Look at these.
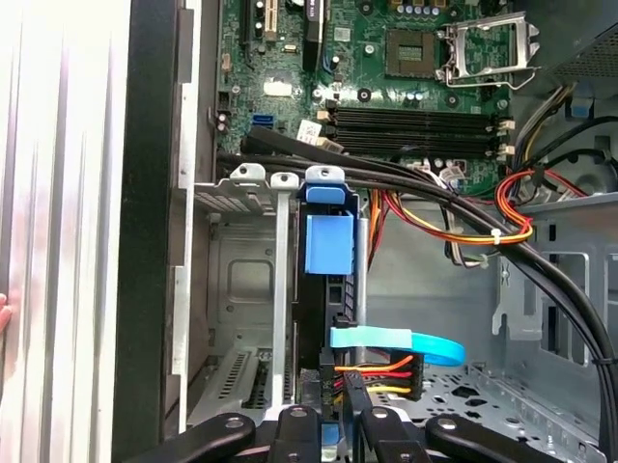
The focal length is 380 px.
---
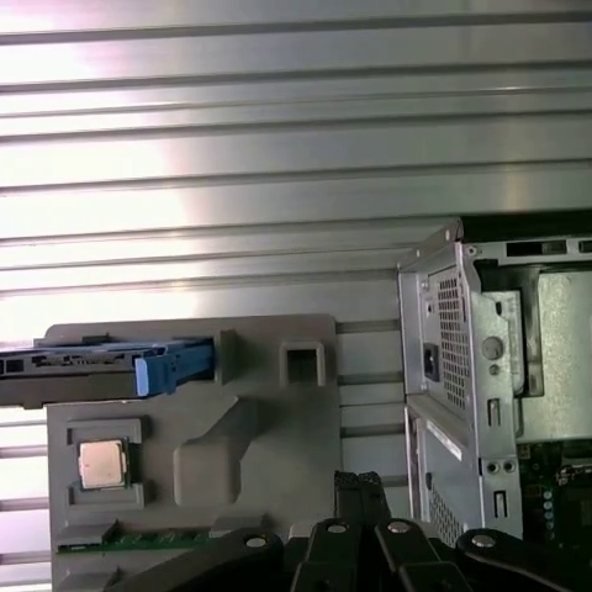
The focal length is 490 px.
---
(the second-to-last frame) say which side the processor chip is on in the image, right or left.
right
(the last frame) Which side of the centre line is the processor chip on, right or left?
left
